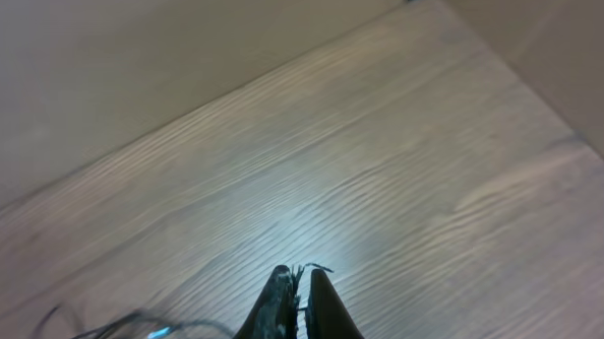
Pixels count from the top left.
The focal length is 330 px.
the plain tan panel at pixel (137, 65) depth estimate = 46cm
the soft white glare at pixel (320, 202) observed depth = 52cm
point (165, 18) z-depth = 42cm
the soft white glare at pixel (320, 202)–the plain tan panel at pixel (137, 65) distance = 33cm
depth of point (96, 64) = 43cm
